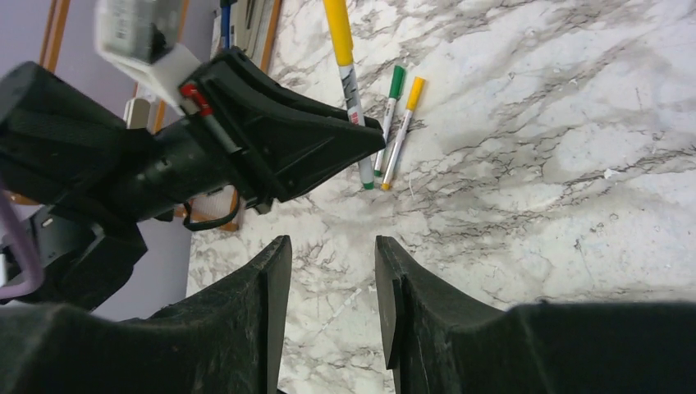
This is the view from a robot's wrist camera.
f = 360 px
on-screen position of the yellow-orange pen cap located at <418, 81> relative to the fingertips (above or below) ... above
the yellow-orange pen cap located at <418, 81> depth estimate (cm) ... 42.1
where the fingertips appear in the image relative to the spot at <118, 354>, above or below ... above
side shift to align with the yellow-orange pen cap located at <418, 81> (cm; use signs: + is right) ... 9.1
